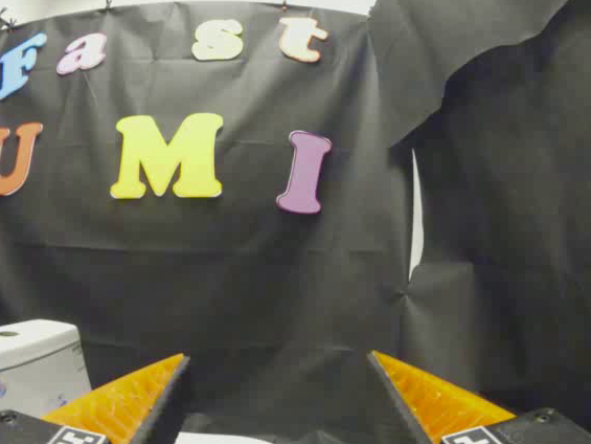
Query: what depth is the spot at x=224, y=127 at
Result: About 114.0 cm from the camera.
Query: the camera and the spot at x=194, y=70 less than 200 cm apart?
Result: Yes.
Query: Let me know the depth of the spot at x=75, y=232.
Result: 103.8 cm.
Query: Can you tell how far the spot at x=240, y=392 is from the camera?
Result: 111.9 cm.
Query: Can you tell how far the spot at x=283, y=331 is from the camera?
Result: The camera is 114.8 cm from the spot at x=283, y=331.
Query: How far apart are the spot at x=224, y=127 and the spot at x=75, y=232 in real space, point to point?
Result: That's roughly 70.2 cm.
